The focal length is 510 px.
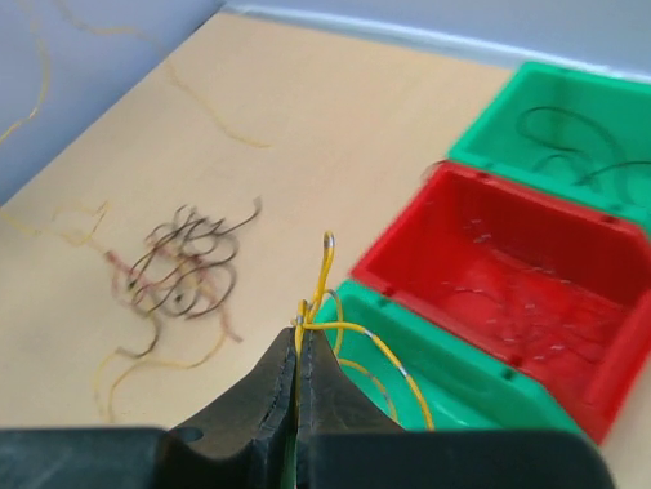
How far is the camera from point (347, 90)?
0.59 metres

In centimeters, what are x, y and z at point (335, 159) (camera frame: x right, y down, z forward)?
(1.1, -8.8, 53.5)

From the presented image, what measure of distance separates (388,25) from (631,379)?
1.677 feet

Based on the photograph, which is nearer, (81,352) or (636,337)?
(636,337)

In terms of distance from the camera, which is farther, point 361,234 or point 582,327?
point 361,234

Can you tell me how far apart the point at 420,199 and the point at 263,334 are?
176 mm

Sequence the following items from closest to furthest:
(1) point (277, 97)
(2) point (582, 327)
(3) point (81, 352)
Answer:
(2) point (582, 327), (3) point (81, 352), (1) point (277, 97)

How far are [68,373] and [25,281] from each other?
161 mm

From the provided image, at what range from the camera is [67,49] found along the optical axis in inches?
28.18

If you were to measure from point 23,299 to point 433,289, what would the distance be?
44.6 cm

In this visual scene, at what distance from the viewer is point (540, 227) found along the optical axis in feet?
1.15

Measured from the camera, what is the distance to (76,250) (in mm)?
574

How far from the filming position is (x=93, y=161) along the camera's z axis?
0.67 metres

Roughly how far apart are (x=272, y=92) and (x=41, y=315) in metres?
0.37

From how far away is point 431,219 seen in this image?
1.262 ft

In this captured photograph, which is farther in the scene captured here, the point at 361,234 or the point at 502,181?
the point at 361,234

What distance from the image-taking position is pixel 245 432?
72 mm

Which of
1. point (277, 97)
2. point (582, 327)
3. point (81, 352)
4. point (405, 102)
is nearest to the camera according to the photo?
point (582, 327)

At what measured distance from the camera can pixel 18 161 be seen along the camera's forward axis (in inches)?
28.30

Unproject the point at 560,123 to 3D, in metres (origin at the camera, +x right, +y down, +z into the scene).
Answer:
(0.194, -0.100, 0.427)

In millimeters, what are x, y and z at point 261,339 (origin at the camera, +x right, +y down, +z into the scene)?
(-55, 81, 430)

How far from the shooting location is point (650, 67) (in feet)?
1.57

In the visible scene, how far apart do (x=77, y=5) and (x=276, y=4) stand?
27.6 cm
